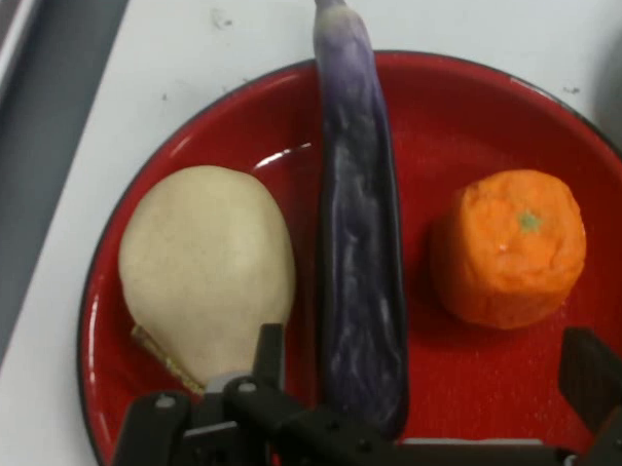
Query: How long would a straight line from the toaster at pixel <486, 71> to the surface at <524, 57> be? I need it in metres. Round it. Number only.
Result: Not found
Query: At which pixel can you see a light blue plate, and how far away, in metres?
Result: Not in frame
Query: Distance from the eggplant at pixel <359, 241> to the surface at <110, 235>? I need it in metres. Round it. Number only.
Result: 0.11
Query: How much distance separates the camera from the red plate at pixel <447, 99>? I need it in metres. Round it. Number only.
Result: 0.29
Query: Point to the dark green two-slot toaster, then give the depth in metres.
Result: No dark green two-slot toaster visible
